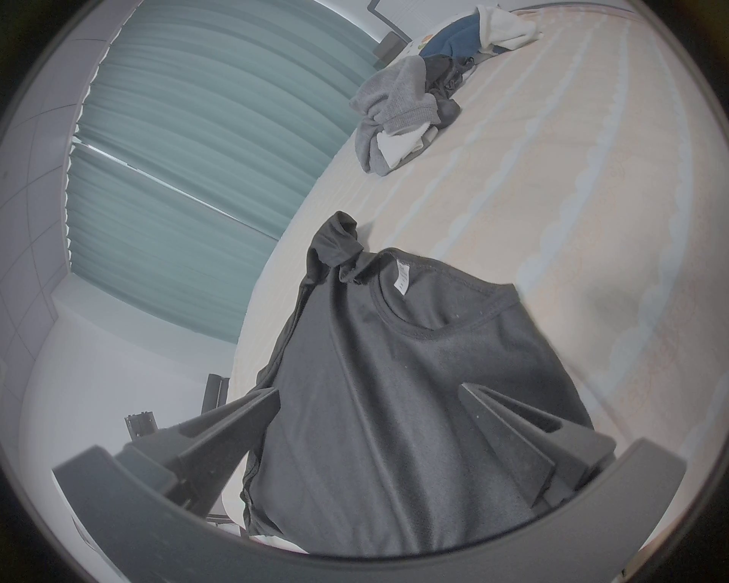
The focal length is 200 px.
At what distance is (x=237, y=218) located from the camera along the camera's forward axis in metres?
1.361

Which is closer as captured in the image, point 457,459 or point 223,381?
point 457,459

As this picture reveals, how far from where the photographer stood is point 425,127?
224mm

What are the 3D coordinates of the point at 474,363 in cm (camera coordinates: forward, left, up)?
(10.9, -6.9, -4.4)

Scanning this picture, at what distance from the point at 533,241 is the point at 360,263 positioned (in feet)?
0.639

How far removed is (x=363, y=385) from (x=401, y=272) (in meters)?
0.113

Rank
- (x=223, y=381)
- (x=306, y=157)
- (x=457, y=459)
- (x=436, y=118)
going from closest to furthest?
(x=457, y=459) < (x=436, y=118) < (x=306, y=157) < (x=223, y=381)

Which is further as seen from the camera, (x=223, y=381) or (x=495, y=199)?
(x=223, y=381)

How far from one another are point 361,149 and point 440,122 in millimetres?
183

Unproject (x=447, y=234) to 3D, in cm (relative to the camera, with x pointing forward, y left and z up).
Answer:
(16.9, -7.7, 5.2)

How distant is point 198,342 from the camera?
1.923 m

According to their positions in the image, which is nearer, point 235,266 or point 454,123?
point 454,123

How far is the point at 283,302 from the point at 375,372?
1.346 feet

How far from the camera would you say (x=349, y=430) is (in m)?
0.163

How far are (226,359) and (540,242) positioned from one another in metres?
2.836

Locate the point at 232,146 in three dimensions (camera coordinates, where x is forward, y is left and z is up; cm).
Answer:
(102.2, 92.4, 102.1)

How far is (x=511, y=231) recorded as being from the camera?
122mm

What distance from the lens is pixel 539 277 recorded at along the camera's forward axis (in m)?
0.097

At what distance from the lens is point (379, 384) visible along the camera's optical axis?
0.525ft

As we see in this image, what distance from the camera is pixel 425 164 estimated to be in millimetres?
240

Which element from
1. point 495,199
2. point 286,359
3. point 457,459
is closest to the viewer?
point 457,459

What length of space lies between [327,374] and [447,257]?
187 mm

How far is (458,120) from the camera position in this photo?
21.8cm
